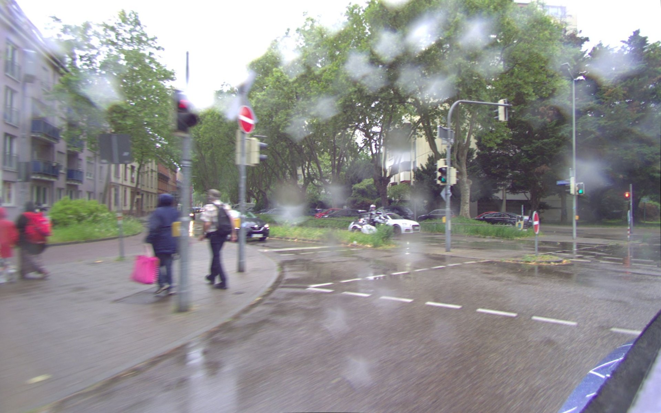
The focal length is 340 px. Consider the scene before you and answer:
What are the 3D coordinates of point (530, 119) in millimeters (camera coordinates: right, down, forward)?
(18160, -7106, 30308)

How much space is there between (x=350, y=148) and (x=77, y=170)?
93.6 feet

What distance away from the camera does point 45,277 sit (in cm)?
691

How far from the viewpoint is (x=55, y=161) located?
2666cm

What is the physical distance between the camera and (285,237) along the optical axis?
1635cm

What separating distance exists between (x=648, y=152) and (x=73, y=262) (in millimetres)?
37933

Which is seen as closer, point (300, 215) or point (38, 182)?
point (38, 182)

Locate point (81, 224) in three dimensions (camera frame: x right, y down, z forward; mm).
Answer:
(-10718, 930, 14972)

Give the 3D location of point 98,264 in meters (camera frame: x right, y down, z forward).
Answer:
(-5.52, 1.45, 8.29)

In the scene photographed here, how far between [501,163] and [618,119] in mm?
10780

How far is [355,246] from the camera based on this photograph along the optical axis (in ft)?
44.3

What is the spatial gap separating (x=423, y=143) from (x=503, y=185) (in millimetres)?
11347

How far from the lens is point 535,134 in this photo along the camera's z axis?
113 feet

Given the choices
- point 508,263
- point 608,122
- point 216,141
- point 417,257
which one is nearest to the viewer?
point 508,263

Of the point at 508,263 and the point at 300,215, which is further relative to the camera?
the point at 300,215

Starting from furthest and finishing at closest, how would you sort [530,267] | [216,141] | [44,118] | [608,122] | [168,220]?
1. [216,141]
2. [608,122]
3. [44,118]
4. [530,267]
5. [168,220]

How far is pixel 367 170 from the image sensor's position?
65771 millimetres

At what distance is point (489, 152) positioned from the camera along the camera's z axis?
35640 millimetres

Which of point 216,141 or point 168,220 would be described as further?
point 216,141

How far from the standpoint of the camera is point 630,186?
30.2 meters

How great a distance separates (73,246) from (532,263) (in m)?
15.2

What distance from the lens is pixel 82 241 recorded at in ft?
46.7

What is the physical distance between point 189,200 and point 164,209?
1.09m
